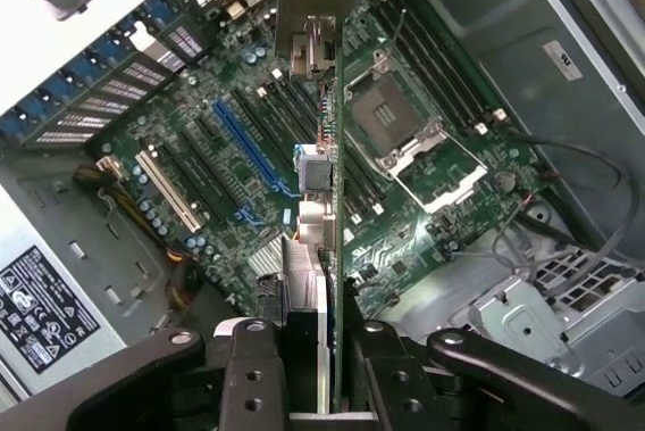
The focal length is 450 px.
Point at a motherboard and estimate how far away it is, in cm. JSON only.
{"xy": [204, 155], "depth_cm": 40.7}
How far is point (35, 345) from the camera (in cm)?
27.0
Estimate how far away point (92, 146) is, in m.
0.41
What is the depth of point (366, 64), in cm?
40.2
